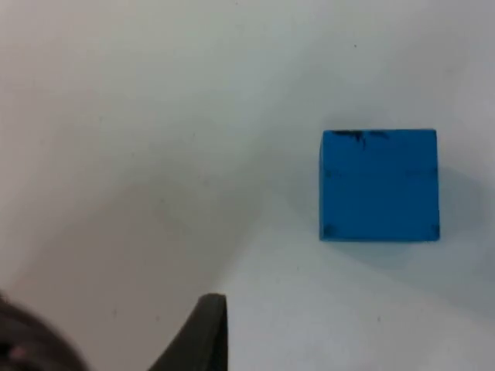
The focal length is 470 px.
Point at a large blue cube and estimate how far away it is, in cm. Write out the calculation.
Pixel: (379, 185)
Edges: (319, 185), (438, 185)
Apparent span = 438 - 319 = 119 px
Actual span ≈ 5.0 cm
Distance from the camera = focal length · actual span / apparent span = 470 · 5.0 / 119 = 19.7 cm
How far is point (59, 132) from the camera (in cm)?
28.4
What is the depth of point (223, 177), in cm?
26.8
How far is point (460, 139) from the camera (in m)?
0.255
